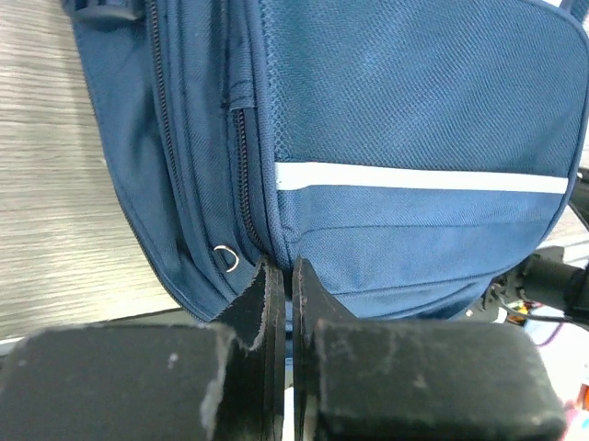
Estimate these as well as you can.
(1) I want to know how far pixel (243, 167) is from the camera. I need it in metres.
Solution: I'd estimate 0.134 m.
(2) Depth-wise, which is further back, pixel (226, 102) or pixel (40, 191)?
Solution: Pixel (40, 191) lies farther out.
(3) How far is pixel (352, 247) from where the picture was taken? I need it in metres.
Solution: Depth: 0.178 m.
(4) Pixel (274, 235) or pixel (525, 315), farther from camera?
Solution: Pixel (525, 315) is further away.
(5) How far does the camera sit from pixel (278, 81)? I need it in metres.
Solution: About 0.136 m.
